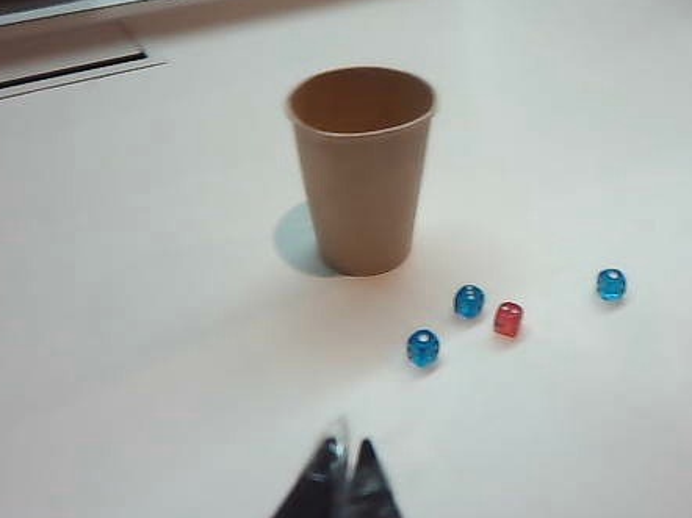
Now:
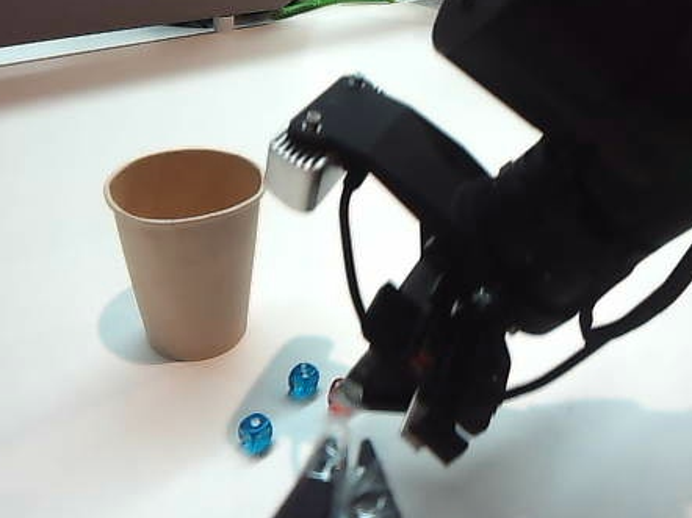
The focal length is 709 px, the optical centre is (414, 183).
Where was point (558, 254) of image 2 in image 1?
moved
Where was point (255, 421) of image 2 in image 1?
[423, 337]
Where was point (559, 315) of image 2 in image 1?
moved
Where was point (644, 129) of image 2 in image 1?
moved
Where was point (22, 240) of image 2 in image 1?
[205, 154]
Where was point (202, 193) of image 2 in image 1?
[373, 111]
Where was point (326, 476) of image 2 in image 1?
on the gripper
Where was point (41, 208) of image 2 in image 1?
[221, 126]
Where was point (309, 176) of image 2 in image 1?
moved
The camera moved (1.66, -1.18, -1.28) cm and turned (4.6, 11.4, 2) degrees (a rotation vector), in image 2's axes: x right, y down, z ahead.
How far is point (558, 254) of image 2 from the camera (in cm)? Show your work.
Match in image 1: it moved, so can't triangulate
Depth ~ 24.6 cm
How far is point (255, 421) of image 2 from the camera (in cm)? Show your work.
Match in image 1: (423, 337)
Lens distortion: small
Corrected for the turn = (423, 337) rotated by (-4.6, -11.4, -2) degrees = (286, 403)
Shift in x = 286 - 255 = 31 px
Pixels from centre = 286 - 414 = -128 px
Depth = (focal length * move right - pixels from centre * move ahead) / shift = (709 * 1.66 - (-128) * (-1.28)) / 31 = (1176.94 - 163.84) / 31 = 1013.1 / 31 = 32.7 cm
